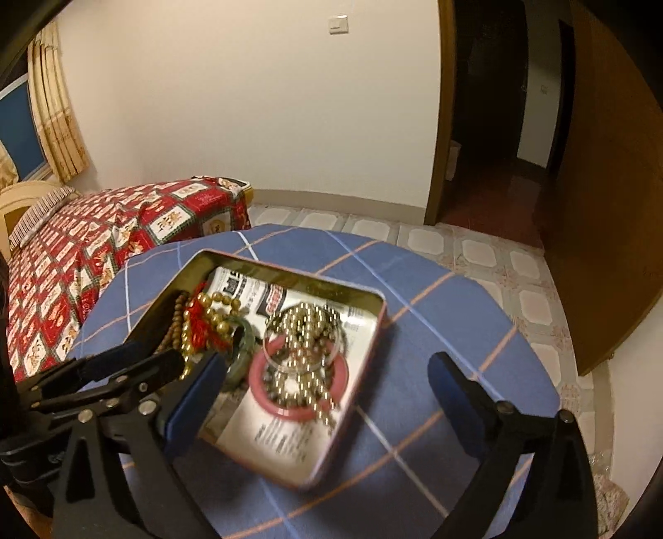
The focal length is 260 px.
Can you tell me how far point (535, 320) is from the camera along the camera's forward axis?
806 mm

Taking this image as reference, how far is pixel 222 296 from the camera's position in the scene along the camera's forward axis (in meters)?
0.225

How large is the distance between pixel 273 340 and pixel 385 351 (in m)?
0.095

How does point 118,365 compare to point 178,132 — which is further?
point 178,132

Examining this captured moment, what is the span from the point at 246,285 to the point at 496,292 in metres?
1.093

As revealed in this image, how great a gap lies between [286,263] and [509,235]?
1.497m

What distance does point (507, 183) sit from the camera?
169.4 cm

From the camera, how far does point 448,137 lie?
2.995 ft

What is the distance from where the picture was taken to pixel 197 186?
521 mm

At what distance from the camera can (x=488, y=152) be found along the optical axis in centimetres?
199.0

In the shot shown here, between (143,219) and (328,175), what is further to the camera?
(328,175)

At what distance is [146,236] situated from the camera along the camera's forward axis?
0.373 metres

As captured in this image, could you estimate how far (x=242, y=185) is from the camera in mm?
548

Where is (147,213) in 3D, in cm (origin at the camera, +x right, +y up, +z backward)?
(-36.6, 14.4, -42.0)

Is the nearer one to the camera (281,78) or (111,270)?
(111,270)

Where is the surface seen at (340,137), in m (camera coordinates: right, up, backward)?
(0.082, 0.710, -1.096)

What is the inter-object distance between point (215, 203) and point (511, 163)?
115.35 inches
